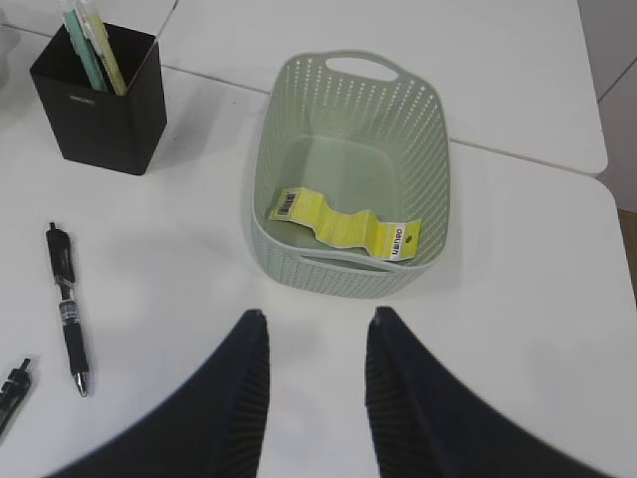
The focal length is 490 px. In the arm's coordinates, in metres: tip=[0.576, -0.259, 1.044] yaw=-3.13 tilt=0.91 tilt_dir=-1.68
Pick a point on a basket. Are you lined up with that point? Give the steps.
Basket: pixel (352, 138)
Where the gripper would land if lowered vertically: (254, 421)
Gap right in the image ≈ 0.091 m
Gap up in the image ≈ 0.274 m
Image right, in the arm's axes = (cos(yaw), sin(yaw)) = (cos(-3.13), sin(-3.13)) = (-1.000, -0.012)
Image up, in the arm's axes = (-sin(yaw), cos(yaw)) = (0.012, -1.000)
Move = gap right × image right + gap up × image up = 0.091 × (-1.000, -0.012) + 0.274 × (0.012, -1.000) = (-0.088, -0.275) m
New position = tip + move = (0.576, -0.259) + (-0.088, -0.275) = (0.488, -0.534) m
Length of the move = √((-0.088)² + (-0.275)²) = 0.289 m
Lined up (within 0.02 m)? 0.289 ≥ 0.02, so no
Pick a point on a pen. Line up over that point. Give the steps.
Pen: pixel (58, 241)
Where the gripper would land if lowered vertically: (254, 421)
Gap right in the image ≈ -0.161 m
Gap up in the image ≈ 0.135 m
Image right, in the arm's axes = (cos(yaw), sin(yaw)) = (cos(-3.13), sin(-3.13)) = (-1.000, -0.012)
Image up, in the arm's axes = (-sin(yaw), cos(yaw)) = (0.012, -1.000)
Move = gap right × image right + gap up × image up = -0.161 × (-1.000, -0.012) + 0.135 × (0.012, -1.000) = (0.163, -0.133) m
New position = tip + move = (0.576, -0.259) + (0.163, -0.133) = (0.739, -0.392) m
Length of the move = √(0.163² + (-0.133)²) = 0.210 m
Lined up to begin with (within 0.02 m)? 0.210 ≥ 0.02, so no
